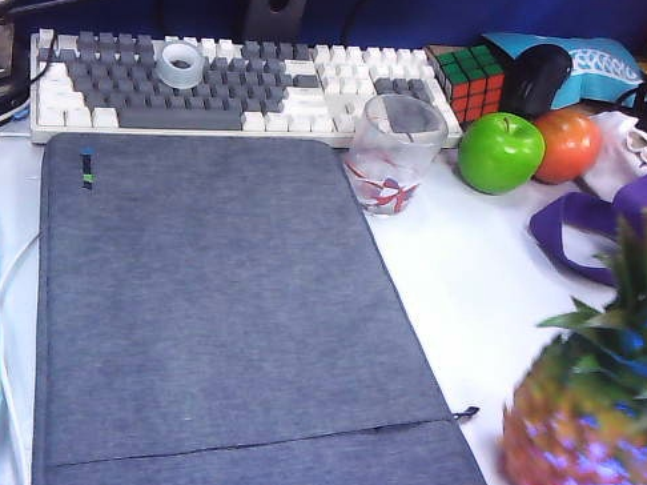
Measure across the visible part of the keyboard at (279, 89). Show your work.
Real size ~ 43.0 cm
Edges: (32, 86), (441, 91)
Apparent size = sqrt((441 - 32)**2 + (91 - 86)**2) = 409 px
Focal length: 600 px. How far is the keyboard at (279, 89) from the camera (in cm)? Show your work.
Distance from the camera = focal length * real size / apparent size = 600 * 43.0 / 409 = 63.1 cm
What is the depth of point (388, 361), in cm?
44.0
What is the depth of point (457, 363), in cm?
48.3
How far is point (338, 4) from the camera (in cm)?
69.5
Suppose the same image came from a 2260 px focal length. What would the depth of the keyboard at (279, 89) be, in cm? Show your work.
Distance from the camera = focal length * real size / apparent size = 2260 * 43.0 / 409 = 237.6 cm
